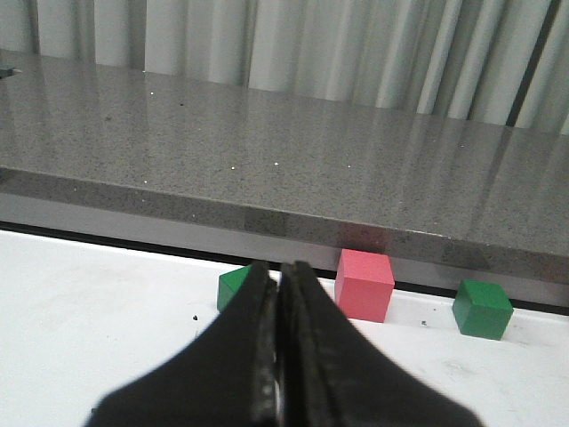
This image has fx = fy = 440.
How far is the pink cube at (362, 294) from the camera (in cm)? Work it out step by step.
Physical size ≈ 8.2 cm
Edge pixels: (359, 319), (369, 253)
Apparent size = √((369 − 359)² + (319 − 253)²) = 67 px
Depth = focal length × physical size / apparent size = 440 × 8.2 / 67 = 53.9 cm
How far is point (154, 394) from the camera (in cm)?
6.0
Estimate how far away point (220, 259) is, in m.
0.61
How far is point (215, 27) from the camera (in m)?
1.07
